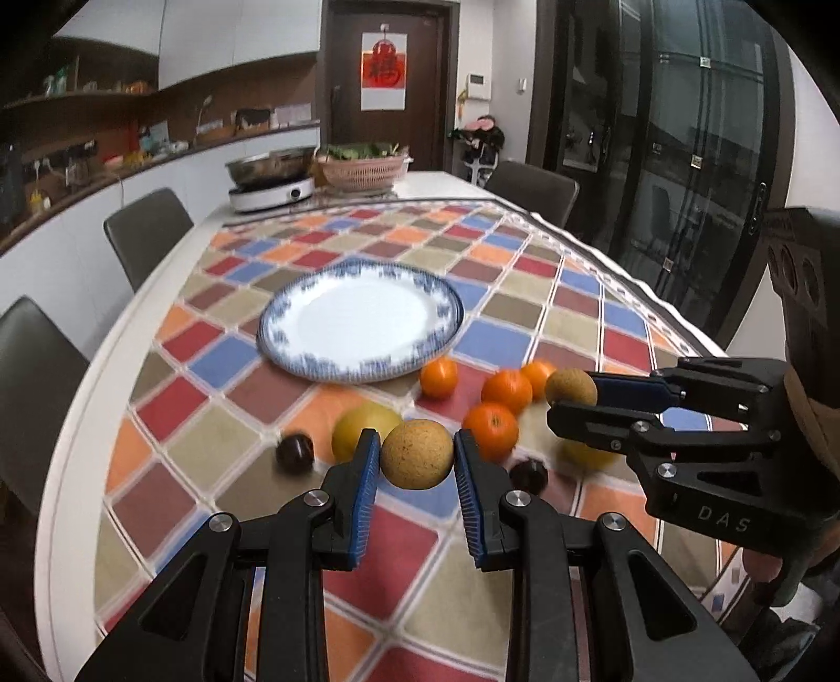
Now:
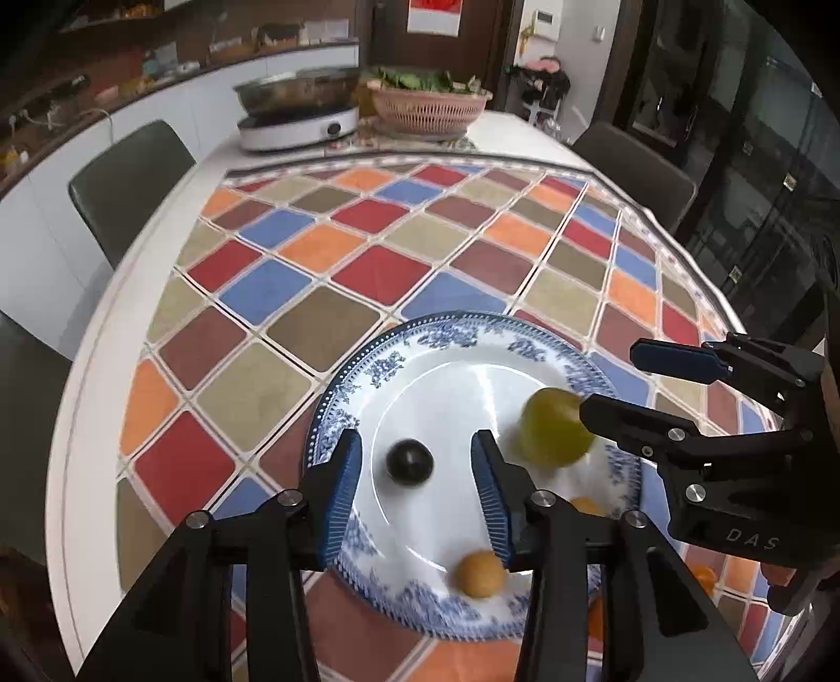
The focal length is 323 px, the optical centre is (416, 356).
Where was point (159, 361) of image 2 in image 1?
[185, 305]
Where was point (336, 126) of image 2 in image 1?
[297, 191]
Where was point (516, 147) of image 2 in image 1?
[431, 190]
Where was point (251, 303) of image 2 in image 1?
[242, 277]
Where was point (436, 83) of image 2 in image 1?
[369, 153]
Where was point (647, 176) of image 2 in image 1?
[539, 190]
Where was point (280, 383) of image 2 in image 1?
[255, 301]
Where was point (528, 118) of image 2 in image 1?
[471, 176]
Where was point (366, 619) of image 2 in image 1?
[278, 382]
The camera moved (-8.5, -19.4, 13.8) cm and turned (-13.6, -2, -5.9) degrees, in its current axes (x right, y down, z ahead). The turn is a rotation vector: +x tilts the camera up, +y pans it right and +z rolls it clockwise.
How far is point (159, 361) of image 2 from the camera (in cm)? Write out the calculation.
In image 1: (185, 305)
Lens distortion: too large to triangulate
Depth ≈ 20.8 cm
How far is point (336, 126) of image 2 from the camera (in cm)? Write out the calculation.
In image 1: (297, 191)
Lens distortion: too large to triangulate
Depth ≈ 44.0 cm
